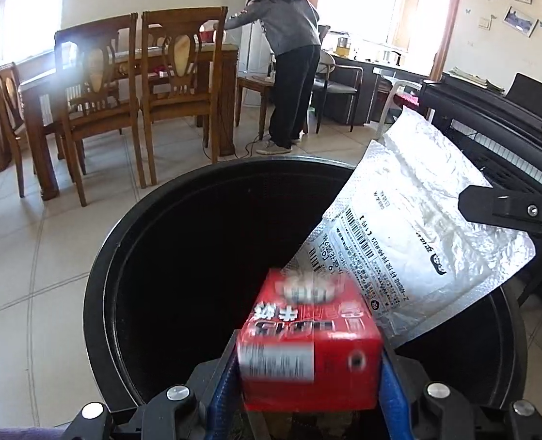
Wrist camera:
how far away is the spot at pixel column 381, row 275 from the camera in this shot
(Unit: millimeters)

That's 192 millimeters.

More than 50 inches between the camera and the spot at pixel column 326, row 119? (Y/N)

Y

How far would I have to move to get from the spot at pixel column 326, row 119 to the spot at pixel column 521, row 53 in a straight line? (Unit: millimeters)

approx 2153 millimeters

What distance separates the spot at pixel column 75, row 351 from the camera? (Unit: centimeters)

The depth is 80.5 centimeters.

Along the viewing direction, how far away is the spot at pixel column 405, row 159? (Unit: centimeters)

Looks like 20.5 centimeters.

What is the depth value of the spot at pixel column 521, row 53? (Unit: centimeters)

Roughly 108.1 centimeters.

